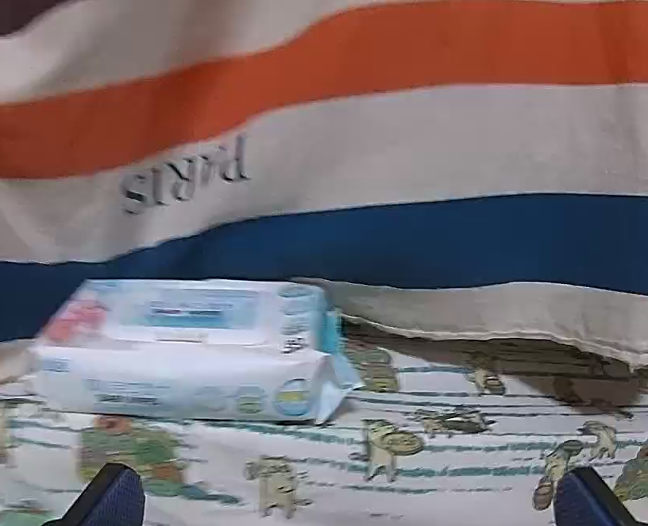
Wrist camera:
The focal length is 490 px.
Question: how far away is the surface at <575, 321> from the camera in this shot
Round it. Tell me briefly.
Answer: The camera is 12 inches from the surface at <575, 321>.

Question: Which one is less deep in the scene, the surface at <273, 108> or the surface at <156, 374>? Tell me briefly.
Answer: The closer one is the surface at <156, 374>.

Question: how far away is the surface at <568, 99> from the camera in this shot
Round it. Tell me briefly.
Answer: Roughly 11 inches.

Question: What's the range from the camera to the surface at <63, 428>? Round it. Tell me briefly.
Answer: Depth: 11 inches.

